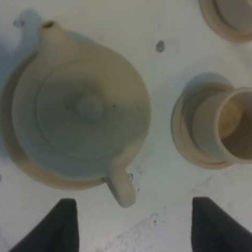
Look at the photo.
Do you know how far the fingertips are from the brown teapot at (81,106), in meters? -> 0.073 m
